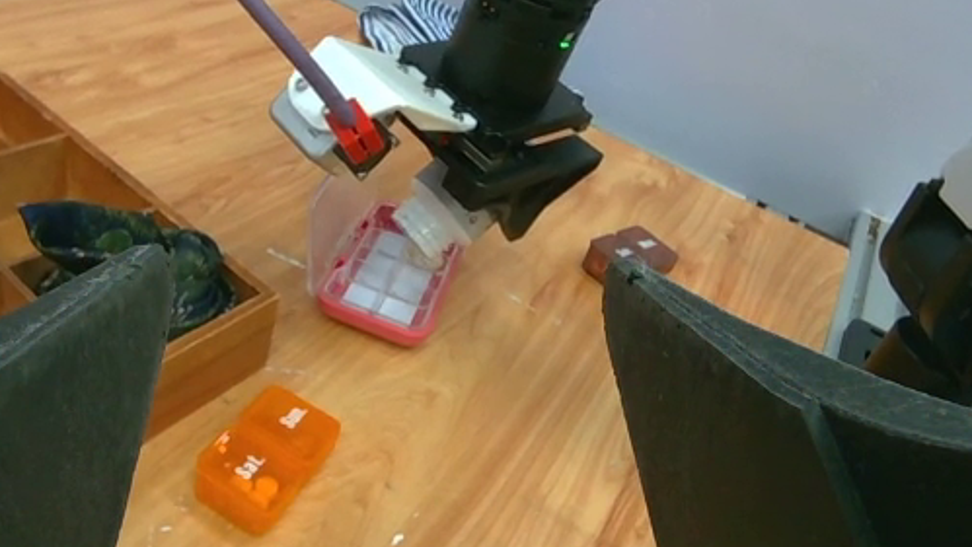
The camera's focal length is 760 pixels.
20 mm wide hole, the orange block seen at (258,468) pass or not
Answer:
no
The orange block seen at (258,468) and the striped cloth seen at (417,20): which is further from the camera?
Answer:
It's the striped cloth.
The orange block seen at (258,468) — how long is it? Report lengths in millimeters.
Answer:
Looks like 59 mm.
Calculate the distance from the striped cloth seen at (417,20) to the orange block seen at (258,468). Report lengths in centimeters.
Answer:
53.9 cm
